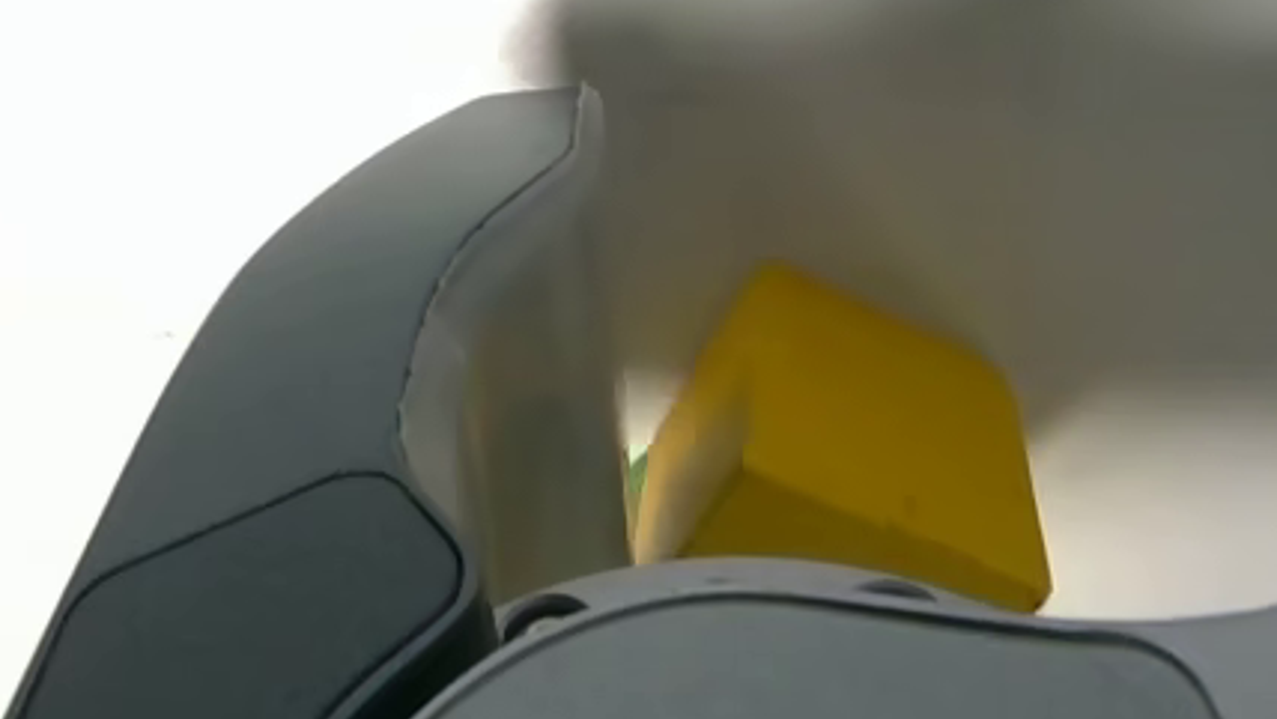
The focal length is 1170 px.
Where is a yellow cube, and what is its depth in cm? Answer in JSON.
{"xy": [842, 437], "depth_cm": 13.9}
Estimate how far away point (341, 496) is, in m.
0.075
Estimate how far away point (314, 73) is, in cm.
15.7
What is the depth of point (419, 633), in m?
0.067
